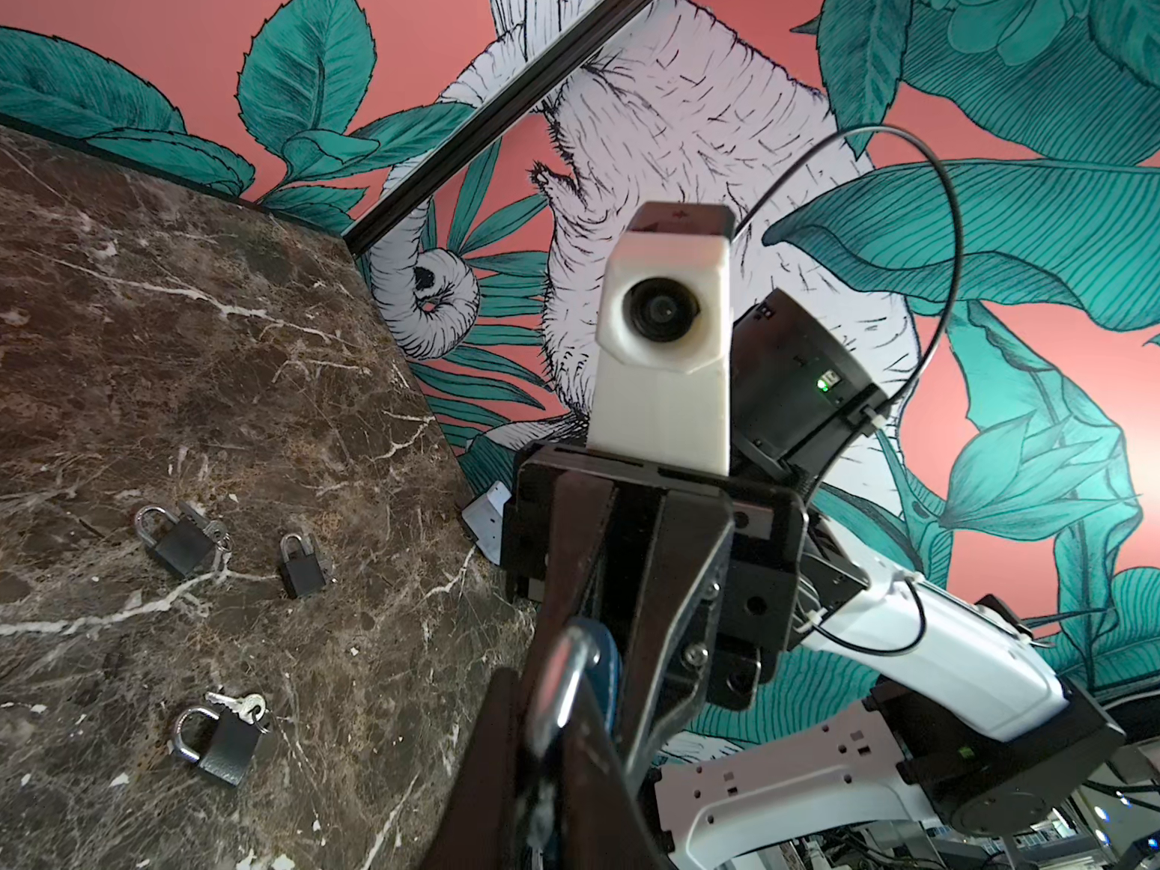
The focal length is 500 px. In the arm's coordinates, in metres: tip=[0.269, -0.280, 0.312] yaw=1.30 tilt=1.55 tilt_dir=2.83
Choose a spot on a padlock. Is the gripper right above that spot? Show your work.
Padlock: pixel (227, 755)
Where the gripper would land: (529, 696)
Gap right in the picture: about 0.074 m, ignoring height (the point only appears left of the landing spot because of the viewpoint)
Gap up in the picture: about 0.115 m, ignoring height (the point only appears below the landing spot because of the viewpoint)
Picture right, in the arm's axes = (cos(yaw), sin(yaw)) = (cos(1.30), sin(1.30)) = (0.267, 0.964)
Picture up, in the arm's axes = (-sin(yaw), cos(yaw)) = (-0.964, 0.267)
Move = gap right * picture right + gap up * picture up = 0.074 * (0.267, 0.964) + 0.115 * (-0.964, 0.267) = (-0.091, 0.102) m
Target = tip + move = (0.269, -0.280) + (-0.091, 0.102) = (0.178, -0.178) m
Distance to move = sqrt((-0.091)^2 + 0.102^2) = 0.137 m
Lined up (within 0.02 m)? 0.137 >= 0.02, so no
